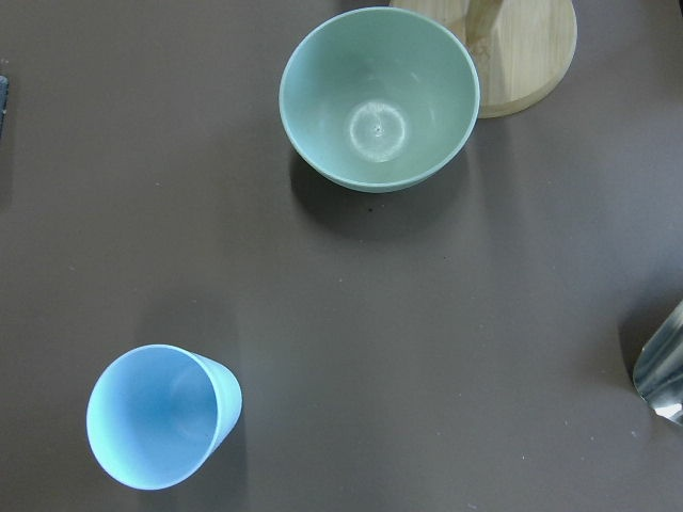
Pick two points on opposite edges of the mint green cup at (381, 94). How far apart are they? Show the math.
Actual size ≈ 13.2 cm
Edges: (311, 165), (446, 30)
Size in the image = sqrt((446 - 311)^2 + (165 - 30)^2) = 191 px
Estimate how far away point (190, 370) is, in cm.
35.5
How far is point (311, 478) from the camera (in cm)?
33.7
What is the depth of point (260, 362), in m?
0.356
